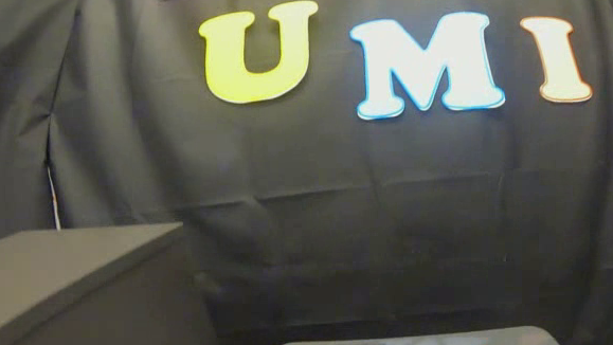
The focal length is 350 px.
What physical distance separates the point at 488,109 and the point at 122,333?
836mm

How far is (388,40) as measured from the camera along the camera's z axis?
785 millimetres

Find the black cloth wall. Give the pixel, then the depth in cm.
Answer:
[397, 200], 79.0 cm

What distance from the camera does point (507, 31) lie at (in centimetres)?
72.6

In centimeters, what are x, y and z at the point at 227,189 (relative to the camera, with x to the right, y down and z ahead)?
(-20.4, 4.5, 87.3)

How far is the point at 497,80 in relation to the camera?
0.73 metres

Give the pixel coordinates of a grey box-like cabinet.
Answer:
(58, 306)

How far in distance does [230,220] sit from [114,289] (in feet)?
2.09

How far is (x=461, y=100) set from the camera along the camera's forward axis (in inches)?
29.28

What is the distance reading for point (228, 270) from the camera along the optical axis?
87.7cm

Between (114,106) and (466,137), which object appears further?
(114,106)

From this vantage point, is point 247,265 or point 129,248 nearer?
point 129,248

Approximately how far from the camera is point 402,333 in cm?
80.1

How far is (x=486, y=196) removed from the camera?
73.9 cm

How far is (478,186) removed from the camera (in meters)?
0.74

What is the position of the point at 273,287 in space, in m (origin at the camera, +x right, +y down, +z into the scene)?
(-0.097, 0.337, 0.863)

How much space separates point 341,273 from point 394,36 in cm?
69.2

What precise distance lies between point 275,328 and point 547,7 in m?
1.29

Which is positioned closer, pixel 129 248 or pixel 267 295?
pixel 129 248
